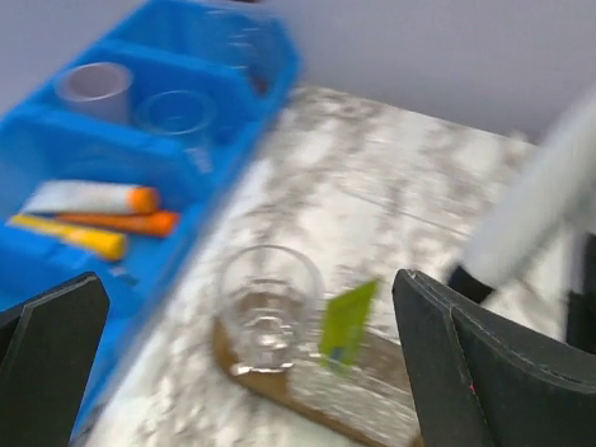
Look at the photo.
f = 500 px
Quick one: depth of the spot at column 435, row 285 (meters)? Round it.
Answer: 0.13
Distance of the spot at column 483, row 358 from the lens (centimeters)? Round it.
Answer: 9
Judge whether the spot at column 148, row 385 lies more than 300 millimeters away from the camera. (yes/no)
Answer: Yes
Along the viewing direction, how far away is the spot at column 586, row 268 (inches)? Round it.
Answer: 22
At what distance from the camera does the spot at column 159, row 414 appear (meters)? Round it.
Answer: 0.44
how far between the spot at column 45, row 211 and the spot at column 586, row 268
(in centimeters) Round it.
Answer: 62
